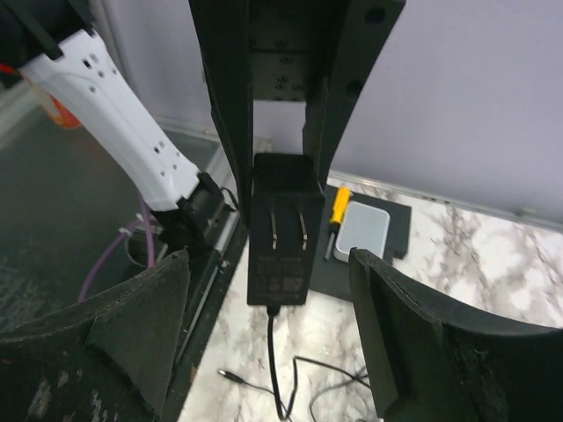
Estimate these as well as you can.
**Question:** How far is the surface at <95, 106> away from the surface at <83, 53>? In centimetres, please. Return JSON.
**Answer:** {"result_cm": 4.8}

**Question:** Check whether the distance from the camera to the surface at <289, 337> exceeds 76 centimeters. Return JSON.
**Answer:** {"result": false}

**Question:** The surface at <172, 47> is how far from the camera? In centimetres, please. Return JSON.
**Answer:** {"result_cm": 60.8}

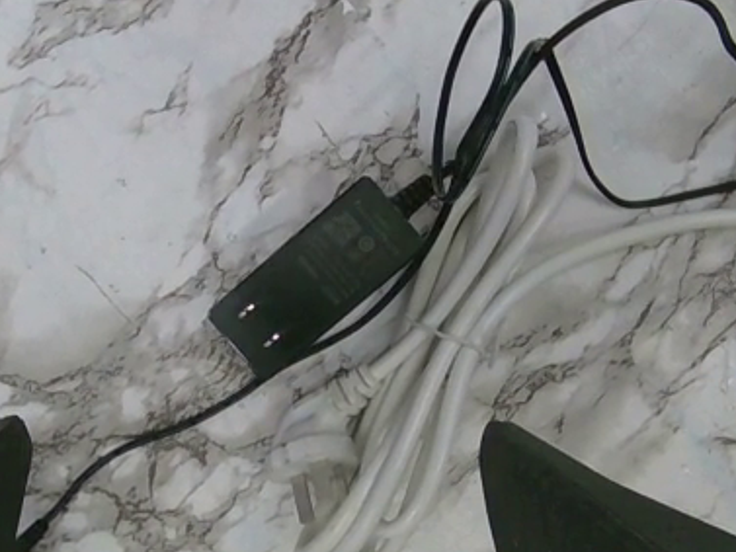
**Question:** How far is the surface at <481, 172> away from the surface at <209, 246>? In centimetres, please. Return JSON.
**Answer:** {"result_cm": 10.9}

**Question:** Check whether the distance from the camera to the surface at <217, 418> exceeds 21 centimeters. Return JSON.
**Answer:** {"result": true}

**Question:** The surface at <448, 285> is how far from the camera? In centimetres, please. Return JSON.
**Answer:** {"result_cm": 27.5}

